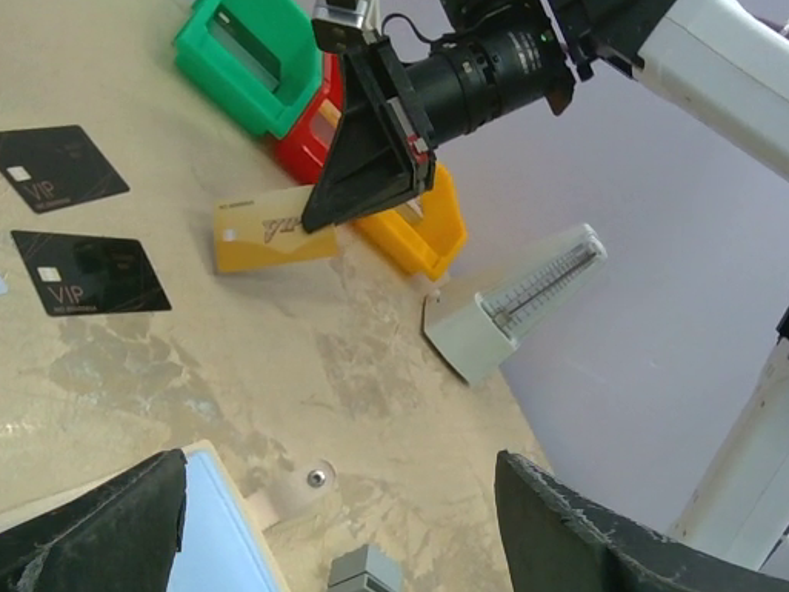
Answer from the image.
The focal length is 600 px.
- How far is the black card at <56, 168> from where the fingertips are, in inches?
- About 12.4 inches from the black card at <56, 168>.
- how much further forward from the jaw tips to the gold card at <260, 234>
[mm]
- 265 millimetres ahead.
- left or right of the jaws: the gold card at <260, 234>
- left
